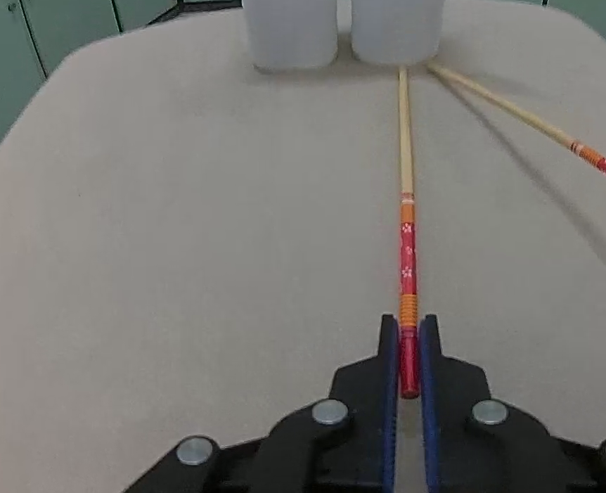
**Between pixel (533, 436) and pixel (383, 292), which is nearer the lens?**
pixel (533, 436)

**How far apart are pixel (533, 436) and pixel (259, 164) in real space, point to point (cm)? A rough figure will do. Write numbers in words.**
nineteen centimetres

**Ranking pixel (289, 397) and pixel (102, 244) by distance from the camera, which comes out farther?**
pixel (102, 244)

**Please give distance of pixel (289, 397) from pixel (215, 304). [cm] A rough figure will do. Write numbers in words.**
five centimetres

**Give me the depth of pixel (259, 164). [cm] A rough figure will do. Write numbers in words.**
twenty-three centimetres

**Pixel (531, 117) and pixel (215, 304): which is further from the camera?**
pixel (531, 117)

